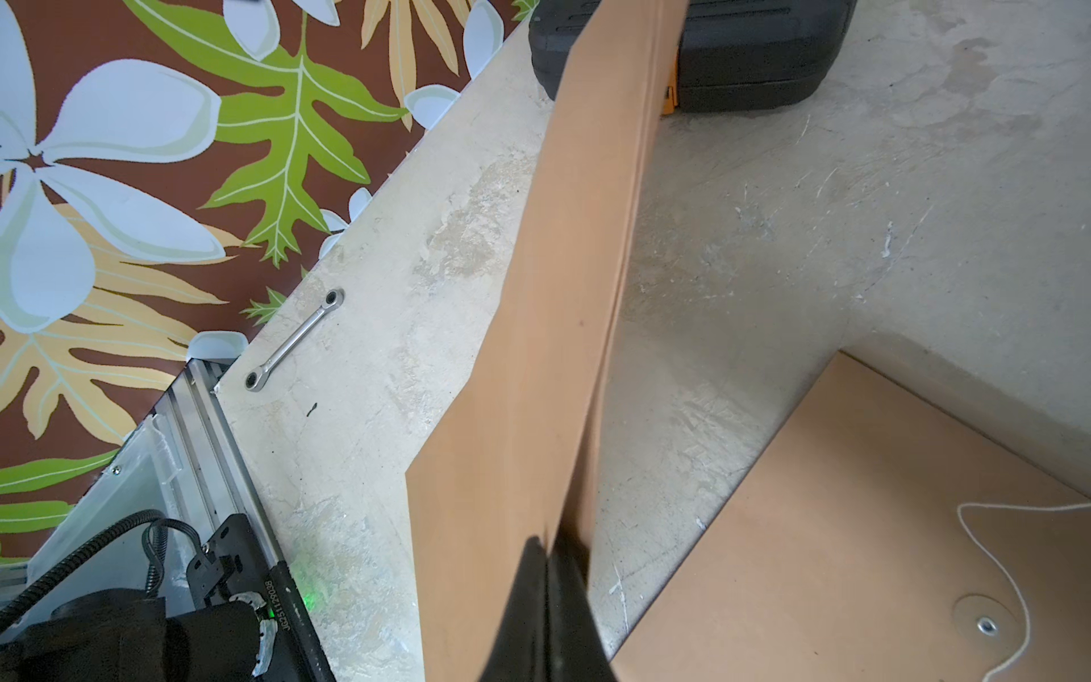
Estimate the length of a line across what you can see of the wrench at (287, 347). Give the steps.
Real size ~ 14.5 cm
Opposite edges: (247, 389), (342, 292)
Size in pixels = sqrt((342 - 247)**2 + (389 - 292)**2) = 136 px
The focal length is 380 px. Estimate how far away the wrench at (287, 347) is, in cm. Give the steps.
Depth = focal length * real size / size in pixels = 380 * 14.5 / 136 = 40.5 cm
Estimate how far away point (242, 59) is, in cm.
35.0
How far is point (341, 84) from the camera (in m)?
0.415
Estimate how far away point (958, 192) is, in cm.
25.8
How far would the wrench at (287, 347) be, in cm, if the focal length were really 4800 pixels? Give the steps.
Depth = focal length * real size / size in pixels = 4800 * 14.5 / 136 = 511.8 cm
